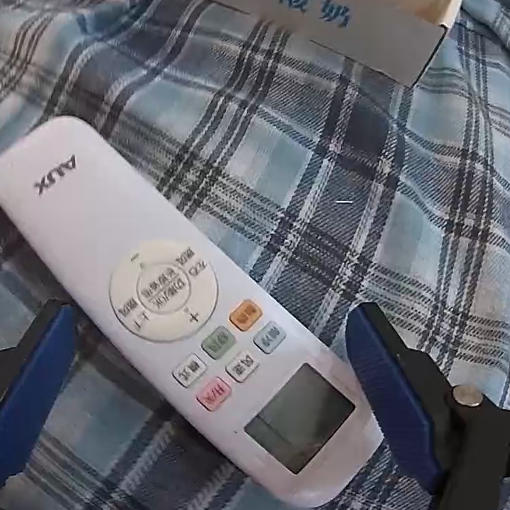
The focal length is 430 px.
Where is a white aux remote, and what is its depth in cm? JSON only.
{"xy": [285, 409], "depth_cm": 9.8}
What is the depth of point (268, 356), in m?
0.10
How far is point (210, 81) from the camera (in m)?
0.17
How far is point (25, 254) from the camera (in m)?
0.14
